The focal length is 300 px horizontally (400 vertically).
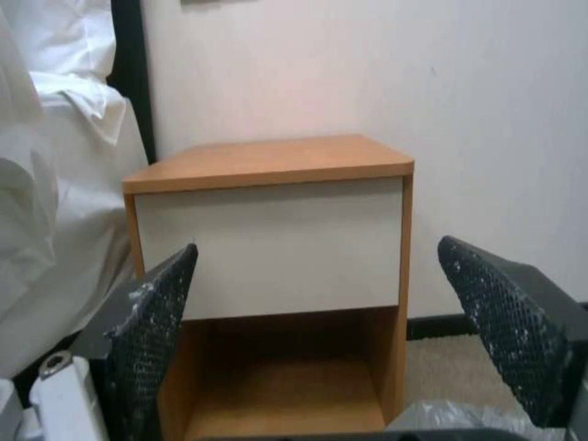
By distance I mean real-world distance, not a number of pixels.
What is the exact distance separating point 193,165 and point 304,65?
343 mm

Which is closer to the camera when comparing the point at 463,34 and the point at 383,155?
the point at 383,155

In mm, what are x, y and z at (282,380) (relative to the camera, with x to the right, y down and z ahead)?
(-27, 256, 652)

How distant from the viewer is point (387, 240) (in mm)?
430

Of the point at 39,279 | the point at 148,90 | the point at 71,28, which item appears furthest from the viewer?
the point at 148,90

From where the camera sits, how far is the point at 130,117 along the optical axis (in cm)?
58.9

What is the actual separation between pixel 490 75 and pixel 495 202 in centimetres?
24.2

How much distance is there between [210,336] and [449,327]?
65.4cm

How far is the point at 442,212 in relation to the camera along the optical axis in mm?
779

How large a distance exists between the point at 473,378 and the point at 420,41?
62.3 cm

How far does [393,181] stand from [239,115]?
42.2cm

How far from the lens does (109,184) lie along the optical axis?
47.7 cm

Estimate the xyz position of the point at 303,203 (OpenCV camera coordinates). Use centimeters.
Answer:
(1.3, -2.2, 41.5)

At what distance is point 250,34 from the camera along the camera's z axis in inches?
26.24

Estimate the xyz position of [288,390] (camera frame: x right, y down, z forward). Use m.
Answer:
(-0.012, 0.263, 0.630)

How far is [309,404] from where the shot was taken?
60.5 cm

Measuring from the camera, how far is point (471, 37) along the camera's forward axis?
686 millimetres

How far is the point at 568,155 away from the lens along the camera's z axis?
29.85 inches

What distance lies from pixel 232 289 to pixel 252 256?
49mm

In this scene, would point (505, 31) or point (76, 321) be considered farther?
point (505, 31)

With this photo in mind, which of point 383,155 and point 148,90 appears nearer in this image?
point 383,155

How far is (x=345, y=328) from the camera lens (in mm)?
782

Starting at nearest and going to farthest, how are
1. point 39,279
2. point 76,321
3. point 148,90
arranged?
1. point 39,279
2. point 76,321
3. point 148,90
